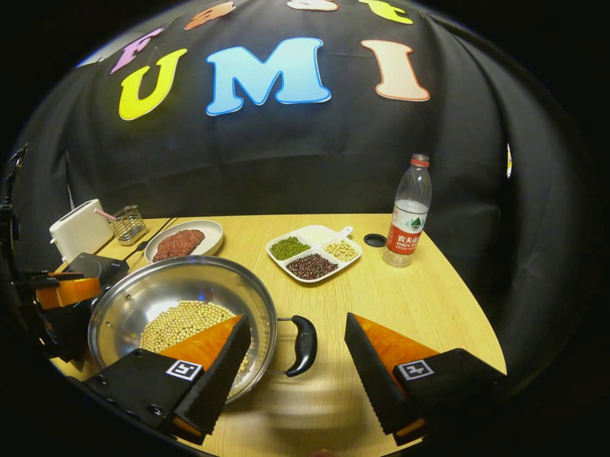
the point at <124, 230> farther than the table seen at <399, 298> by: 15.3 cm
distance from camera to the point at <287, 215>: 61.0 cm
distance to the point at <193, 285> minus distance to the point at <384, 360>: 20.7 cm
measured depth of the point at <333, 294>: 31.0 cm
